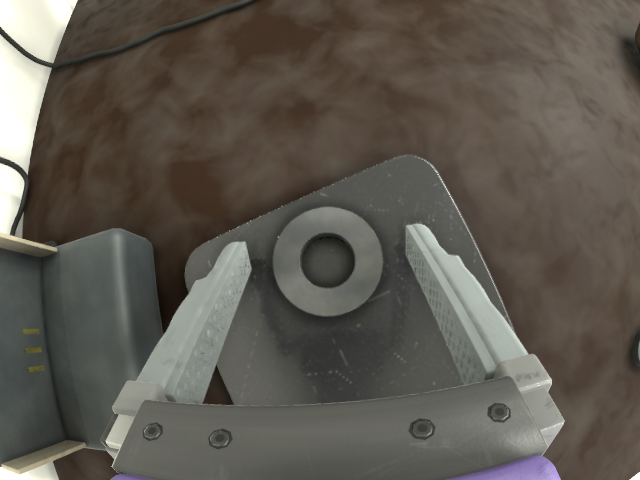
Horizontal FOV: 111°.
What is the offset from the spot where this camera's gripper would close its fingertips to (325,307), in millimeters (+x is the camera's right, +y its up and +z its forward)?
(0, -32, 5)

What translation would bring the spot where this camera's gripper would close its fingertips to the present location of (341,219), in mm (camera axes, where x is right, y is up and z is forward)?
(9, 15, 13)

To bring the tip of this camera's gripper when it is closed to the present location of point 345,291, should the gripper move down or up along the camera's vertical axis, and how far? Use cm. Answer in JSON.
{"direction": "down", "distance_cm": 2.3}

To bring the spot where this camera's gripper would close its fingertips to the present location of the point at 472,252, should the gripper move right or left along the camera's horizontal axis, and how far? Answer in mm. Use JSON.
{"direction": "right", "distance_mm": 86}

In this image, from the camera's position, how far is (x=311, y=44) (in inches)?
9.45

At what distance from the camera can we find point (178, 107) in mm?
237

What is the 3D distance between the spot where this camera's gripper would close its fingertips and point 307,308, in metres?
0.034

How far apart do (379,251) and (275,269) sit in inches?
2.25

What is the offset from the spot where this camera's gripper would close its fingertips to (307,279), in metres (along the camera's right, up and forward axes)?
(-0.010, -0.018, 0.015)

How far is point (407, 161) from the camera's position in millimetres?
194

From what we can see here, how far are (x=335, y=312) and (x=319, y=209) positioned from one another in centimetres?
5.7

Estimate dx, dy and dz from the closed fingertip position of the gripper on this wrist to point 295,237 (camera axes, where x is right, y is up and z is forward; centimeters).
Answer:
(-1.7, 0.5, 1.3)

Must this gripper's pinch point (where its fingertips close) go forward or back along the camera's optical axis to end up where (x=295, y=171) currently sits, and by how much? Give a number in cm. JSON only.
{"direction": "forward", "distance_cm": 4.9}

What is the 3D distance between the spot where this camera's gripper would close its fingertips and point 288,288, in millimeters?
31

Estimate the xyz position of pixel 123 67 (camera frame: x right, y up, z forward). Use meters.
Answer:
(-0.194, 0.170, 0.256)

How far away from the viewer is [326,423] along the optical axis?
54 millimetres

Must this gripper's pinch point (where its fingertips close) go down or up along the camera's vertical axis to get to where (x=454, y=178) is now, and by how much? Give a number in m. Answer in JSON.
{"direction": "up", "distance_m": 0.045}

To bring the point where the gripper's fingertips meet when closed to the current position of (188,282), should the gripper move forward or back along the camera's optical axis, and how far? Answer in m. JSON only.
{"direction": "forward", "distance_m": 0.021}

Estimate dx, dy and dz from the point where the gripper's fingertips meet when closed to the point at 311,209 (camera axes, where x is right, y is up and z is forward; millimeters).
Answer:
(-8, 22, 24)

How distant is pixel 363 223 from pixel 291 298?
56 mm
